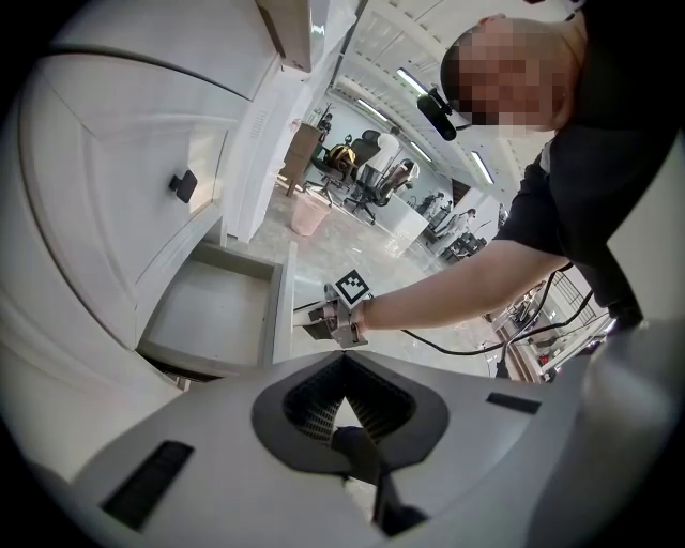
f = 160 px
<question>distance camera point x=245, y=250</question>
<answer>approximately 0.83 metres</answer>
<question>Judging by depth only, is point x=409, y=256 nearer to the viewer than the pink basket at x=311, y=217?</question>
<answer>no</answer>
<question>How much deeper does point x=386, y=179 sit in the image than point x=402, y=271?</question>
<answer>approximately 0.36 metres</answer>
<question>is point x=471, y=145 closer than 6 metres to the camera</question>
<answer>yes</answer>
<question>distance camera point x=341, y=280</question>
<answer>approximately 0.31 metres</answer>
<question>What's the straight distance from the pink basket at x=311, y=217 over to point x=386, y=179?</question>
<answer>approximately 1.77 metres</answer>
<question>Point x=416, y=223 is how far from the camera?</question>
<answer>approximately 3.31 metres</answer>
